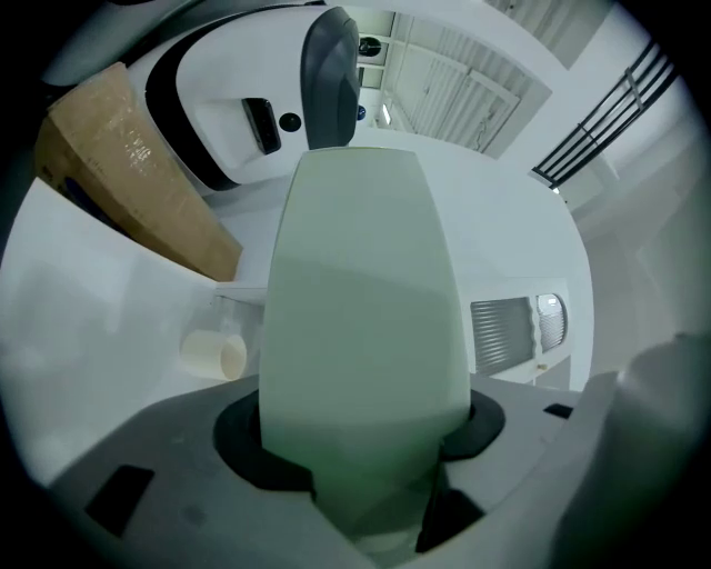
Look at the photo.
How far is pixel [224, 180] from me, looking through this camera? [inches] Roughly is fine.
~17 inches.
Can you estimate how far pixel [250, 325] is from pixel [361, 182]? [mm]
~476 millimetres.
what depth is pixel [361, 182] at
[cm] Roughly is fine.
~9 centimetres.
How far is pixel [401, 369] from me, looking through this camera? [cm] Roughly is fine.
~6 centimetres.
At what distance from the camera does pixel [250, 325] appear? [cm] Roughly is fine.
~42 centimetres.
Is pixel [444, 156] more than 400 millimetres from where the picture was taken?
Yes.
